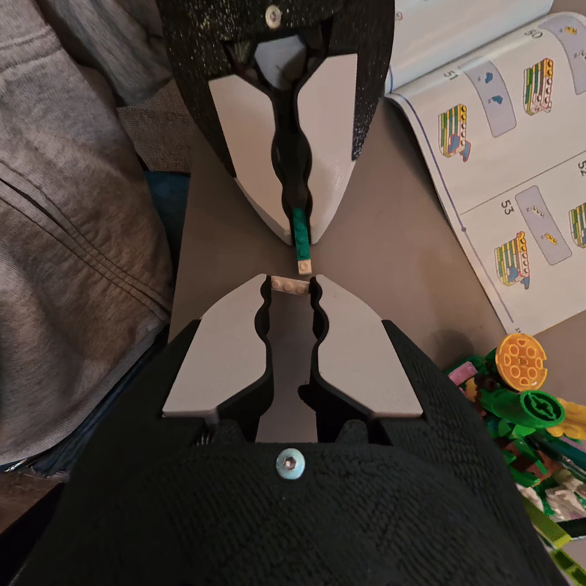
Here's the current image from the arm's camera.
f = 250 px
(1) What's the distance to the small white three-stud plate @ (289, 286) from the camera position (centimeters)?
Solution: 13.8
(2) please estimate depth for the point at (462, 20)
Report lengths in centimeters.
Solution: 16.5
(3) How far is the point at (214, 351) from where the picture was taken (centimeters)?
Solution: 8.1
(4) What is the true 3D distance from the small white three-stud plate @ (289, 286) to the point at (214, 351) (centimeters)?
Solution: 6.6
